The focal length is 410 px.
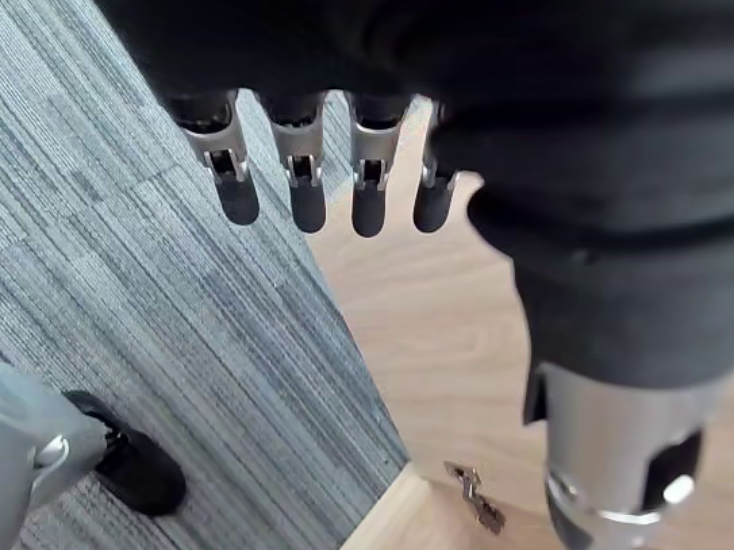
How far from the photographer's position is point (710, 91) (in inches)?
1.55

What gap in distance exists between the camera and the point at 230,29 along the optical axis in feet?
0.209

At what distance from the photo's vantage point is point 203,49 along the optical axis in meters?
0.068

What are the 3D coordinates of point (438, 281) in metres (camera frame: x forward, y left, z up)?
(0.421, -0.074, -0.007)

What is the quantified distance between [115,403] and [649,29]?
0.589 m

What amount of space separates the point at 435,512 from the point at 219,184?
23.85 inches

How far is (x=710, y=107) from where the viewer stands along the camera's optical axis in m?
0.040

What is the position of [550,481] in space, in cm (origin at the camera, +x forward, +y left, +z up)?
(7.3, -3.3, -3.8)

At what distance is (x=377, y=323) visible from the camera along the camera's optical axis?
54.3 centimetres

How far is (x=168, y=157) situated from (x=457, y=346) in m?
0.478

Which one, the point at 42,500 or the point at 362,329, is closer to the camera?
the point at 42,500

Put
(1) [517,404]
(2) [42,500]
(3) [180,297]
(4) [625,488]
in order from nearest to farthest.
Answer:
(4) [625,488], (2) [42,500], (1) [517,404], (3) [180,297]

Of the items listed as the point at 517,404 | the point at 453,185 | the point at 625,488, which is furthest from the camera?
the point at 517,404

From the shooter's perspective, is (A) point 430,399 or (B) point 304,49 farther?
(A) point 430,399

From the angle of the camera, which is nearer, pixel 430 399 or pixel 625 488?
pixel 625 488

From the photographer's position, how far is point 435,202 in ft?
0.471

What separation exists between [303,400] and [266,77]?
23.00 inches

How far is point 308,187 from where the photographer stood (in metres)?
0.164

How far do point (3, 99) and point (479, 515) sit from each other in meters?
0.798

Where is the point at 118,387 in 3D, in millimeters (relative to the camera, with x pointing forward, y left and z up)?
(495, 308, -139)

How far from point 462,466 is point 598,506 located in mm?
506

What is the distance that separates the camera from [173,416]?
1.697ft

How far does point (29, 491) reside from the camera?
0.201 meters
